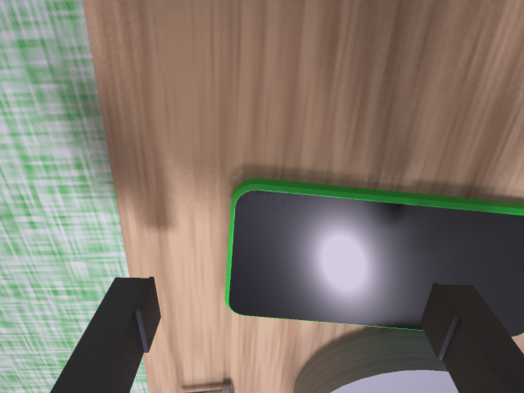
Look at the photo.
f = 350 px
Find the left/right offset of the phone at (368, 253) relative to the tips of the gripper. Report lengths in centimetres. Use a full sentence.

Relative to the jaws, the side-to-side position of the phone at (368, 253) is 3.4 centimetres right.

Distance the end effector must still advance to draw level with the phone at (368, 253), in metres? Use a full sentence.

The along-axis distance from the fingertips to the phone at (368, 253) works out to 0.029 metres.

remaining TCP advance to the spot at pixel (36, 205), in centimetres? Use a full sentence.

The approach depth from the fingertips to the spot at pixel (36, 205) is about 3.9 centimetres.

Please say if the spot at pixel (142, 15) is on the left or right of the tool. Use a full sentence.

Aligning the TCP with the spot at pixel (142, 15) requires a shift to the left.

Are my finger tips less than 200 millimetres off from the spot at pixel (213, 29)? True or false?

True

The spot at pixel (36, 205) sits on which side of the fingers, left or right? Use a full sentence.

Relative to the end effector, the spot at pixel (36, 205) falls on the left.

